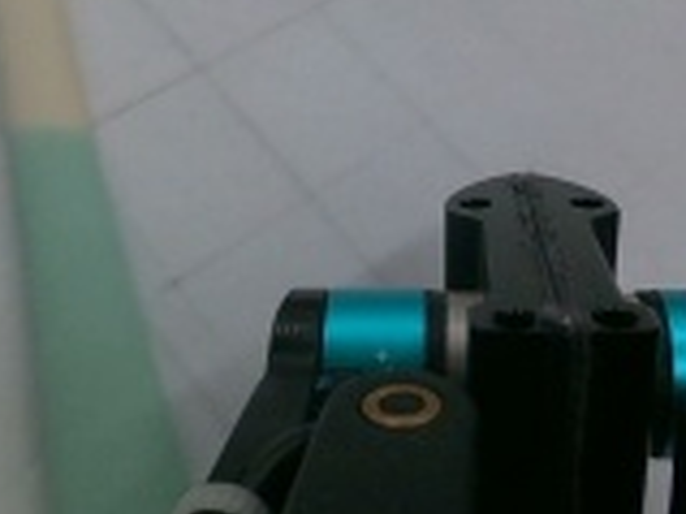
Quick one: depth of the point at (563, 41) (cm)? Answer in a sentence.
The camera sees the point at (563, 41) at a depth of 13 cm.
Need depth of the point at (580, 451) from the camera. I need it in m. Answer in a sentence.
From the lens, the point at (580, 451) is about 0.07 m away.
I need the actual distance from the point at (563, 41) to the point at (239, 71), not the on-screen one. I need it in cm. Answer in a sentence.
The direct distance between the point at (563, 41) and the point at (239, 71) works out to 5 cm.
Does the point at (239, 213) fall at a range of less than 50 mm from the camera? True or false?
false
